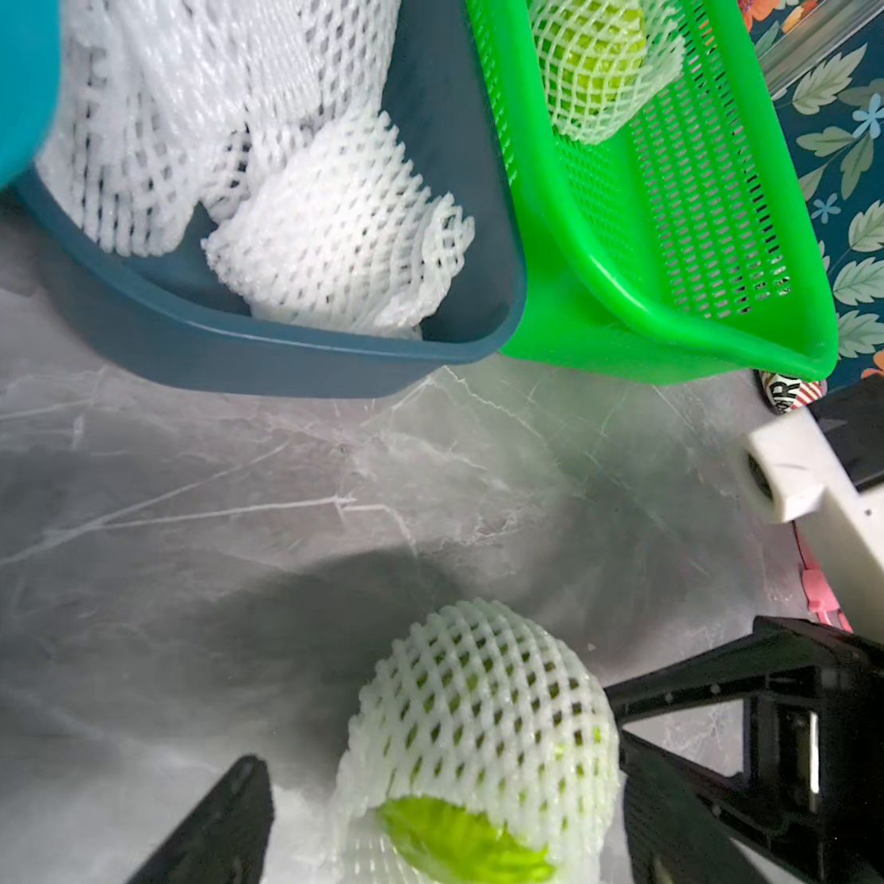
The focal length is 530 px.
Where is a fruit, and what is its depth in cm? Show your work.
Position in the image: (464, 844)
Edge pixels: (380, 819), (549, 879)
Span in the image = sqrt((549 - 380)^2 + (879 - 819)^2) = 179 px
Real span: about 4.8 cm
Distance = focal length * real span / span in the image = 530 * 4.8 / 179 = 14.2 cm
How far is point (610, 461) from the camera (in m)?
0.324
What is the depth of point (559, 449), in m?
0.298
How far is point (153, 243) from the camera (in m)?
0.174
